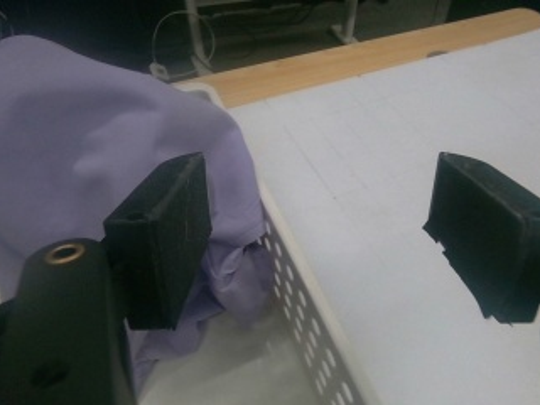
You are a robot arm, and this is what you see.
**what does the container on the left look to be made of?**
It looks like white plastic.

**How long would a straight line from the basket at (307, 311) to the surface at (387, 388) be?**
approx. 84 mm

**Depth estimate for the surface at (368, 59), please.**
approx. 475 mm

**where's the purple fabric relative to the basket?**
The purple fabric is in the basket, bunched up and rising above its rim.

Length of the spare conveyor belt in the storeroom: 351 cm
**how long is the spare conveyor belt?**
The spare conveyor belt is 351 cm long.

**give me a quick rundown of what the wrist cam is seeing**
Two dark gripper fingers are open over a work surface, with a white basket holding crumpled purple fabric on the left. The right side is mostly a bare white surface with a wood-coloured strip along the far edge. Behind that it's dark, with a pale cable and some light-coloured legs visible.

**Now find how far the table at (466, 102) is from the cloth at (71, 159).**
approx. 383 mm

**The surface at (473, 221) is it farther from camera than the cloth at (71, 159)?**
no

